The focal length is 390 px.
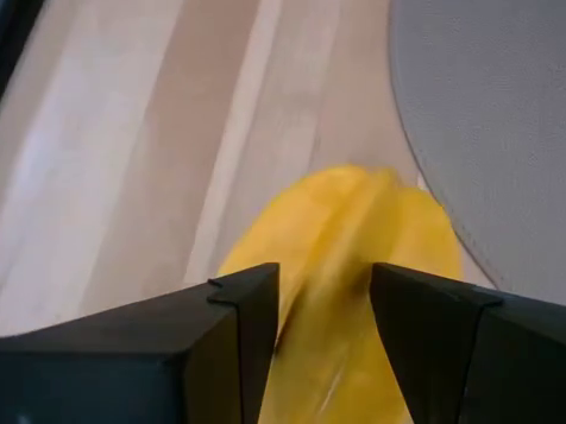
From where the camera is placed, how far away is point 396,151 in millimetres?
181

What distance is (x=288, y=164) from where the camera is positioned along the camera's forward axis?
0.621 ft

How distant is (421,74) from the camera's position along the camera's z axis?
20.0 centimetres

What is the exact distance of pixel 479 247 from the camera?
0.538 ft

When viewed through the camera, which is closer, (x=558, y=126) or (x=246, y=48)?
(x=558, y=126)

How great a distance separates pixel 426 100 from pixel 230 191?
110 millimetres

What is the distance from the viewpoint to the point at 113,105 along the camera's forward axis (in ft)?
0.732

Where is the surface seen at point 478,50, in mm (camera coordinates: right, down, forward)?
(102, -84, 197)

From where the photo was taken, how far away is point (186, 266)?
0.190 meters

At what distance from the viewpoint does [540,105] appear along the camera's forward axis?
0.586 feet

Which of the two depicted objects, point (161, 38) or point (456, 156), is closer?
point (456, 156)

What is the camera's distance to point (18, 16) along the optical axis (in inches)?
9.30

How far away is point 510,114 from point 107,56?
22.5cm

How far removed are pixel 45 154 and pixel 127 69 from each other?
0.223 ft

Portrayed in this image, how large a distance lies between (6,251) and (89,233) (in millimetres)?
50

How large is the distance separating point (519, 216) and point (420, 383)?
0.118m

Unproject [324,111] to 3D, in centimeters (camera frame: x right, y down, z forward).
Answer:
(2.1, -5.1, 19.5)

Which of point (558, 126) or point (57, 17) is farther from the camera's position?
point (57, 17)

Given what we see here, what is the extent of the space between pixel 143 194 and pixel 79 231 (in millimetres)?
41

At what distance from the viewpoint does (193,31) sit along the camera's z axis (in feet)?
0.739

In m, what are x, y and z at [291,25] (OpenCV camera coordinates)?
(0.005, -0.105, 0.216)
